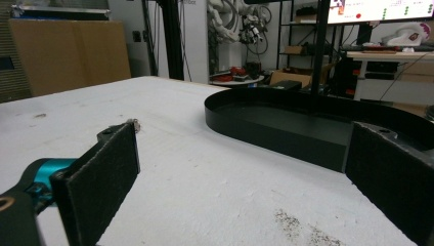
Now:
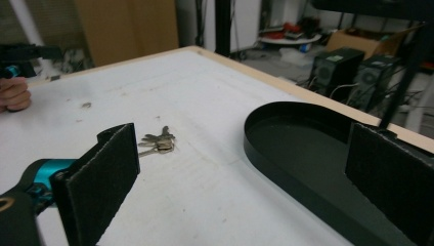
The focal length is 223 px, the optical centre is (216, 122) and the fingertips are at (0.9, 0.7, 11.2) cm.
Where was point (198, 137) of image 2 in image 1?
[162, 123]
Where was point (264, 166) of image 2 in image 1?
[228, 127]
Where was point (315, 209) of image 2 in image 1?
[276, 147]
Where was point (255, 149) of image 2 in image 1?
[220, 114]
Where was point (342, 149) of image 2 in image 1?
[291, 113]
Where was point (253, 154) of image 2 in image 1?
[217, 121]
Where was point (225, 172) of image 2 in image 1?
[192, 139]
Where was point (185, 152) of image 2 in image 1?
[151, 132]
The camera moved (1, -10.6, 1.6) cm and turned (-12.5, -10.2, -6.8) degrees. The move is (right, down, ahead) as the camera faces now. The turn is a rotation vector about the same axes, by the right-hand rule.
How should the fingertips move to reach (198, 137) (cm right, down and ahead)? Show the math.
In image 1: (162, 123)
Lens distortion: small
Without the rotation = (162, 123) rotated by (12.5, 10.2, 6.8) degrees = (205, 70)
Disparity in y = 70 − 137 = -67 px
Pixels from centre = 70 − 122 = -52 px
Depth = (focal length × move down − pixels from centre × move ahead) / disparity = (223 × (-10.6) − (-52) × 1.6) / (-67) = (-2363.8 − (-83.2)) / (-67) = -2280.6 / (-67) = 34.0 cm
Right of the camera = (x − centre x) × depth / focal length = (198 − 216) × 34.0 / 223 = -2.7 cm
Down from the camera = (y − centre y) × depth / focal length = (137 − 122) × 34.0 / 223 = 2.3 cm
From the fingertips = (right, down, depth) − fingertips = (-2.7, 2.3, 34.0) − (0.9, 0.7, 11.2) = (-3.6, 1.6, 22.8) cm
Between the fingers? no
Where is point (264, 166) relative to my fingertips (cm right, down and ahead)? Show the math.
In image 1: (228, 127)
Lens distortion: small
Without the rotation = (228, 127) rotated by (12.5, 10.2, 6.8) degrees = (272, 81)
Disparity in y = 81 − 166 = -85 px
Pixels from centre = 81 − 122 = -41 px
Depth = (focal length × move down − pixels from centre × move ahead) / disparity = (223 × (-10.6) − (-41) × 1.6) / (-85) = (-2363.8 − (-65.6)) / (-85) = -2298.2 / (-85) = 27.0 cm
Right of the camera = (x − centre x) × depth / focal length = (264 − 216) × 27.0 / 223 = 5.8 cm
Down from the camera = (y − centre y) × depth / focal length = (166 − 122) × 27.0 / 223 = 5.3 cm
From the fingertips = (right, down, depth) − fingertips = (5.8, 5.3, 27.0) − (0.9, 0.7, 11.2) = (4.9, 4.6, 15.8) cm
Between the fingers? no
